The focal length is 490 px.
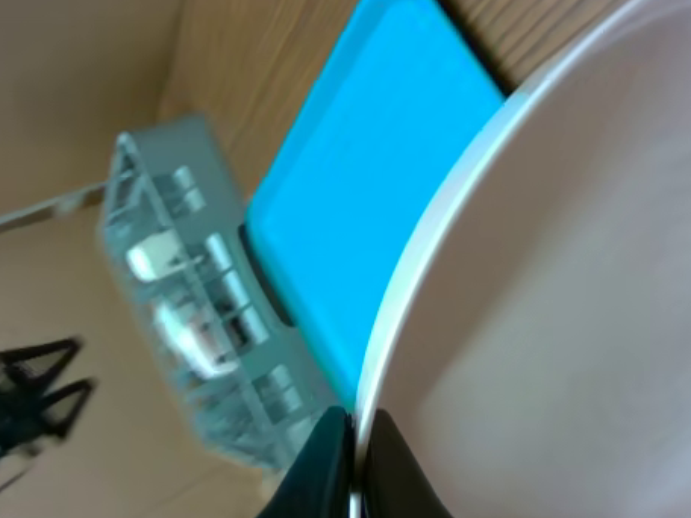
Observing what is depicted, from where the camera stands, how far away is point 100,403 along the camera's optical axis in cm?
103.4

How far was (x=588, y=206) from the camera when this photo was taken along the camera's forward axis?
0.106m

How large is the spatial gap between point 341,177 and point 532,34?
227 mm

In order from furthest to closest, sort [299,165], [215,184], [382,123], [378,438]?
1. [215,184]
2. [299,165]
3. [382,123]
4. [378,438]

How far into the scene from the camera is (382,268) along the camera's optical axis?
47.2 cm

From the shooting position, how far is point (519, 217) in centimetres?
9.9

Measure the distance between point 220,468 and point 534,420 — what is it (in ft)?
3.744

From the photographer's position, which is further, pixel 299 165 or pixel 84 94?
pixel 84 94

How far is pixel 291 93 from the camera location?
19.20 inches

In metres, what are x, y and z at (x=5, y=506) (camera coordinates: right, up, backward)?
(-0.629, -0.458, -0.917)

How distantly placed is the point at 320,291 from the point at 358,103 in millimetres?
245

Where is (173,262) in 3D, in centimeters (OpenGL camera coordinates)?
(-25.9, -0.6, -74.6)

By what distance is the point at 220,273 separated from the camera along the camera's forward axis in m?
0.631

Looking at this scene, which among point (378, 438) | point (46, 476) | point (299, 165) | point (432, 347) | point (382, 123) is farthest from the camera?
point (46, 476)

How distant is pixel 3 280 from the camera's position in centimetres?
100.4

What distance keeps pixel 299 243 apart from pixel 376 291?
0.134 meters

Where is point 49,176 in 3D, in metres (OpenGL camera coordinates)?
(-0.523, 0.146, -0.871)

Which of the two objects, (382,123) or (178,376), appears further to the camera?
(178,376)

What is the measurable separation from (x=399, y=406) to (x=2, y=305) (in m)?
1.135

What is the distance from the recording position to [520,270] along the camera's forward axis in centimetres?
10.5

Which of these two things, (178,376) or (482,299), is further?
(178,376)

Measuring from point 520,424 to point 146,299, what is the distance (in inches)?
39.14

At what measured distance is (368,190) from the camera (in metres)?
0.444
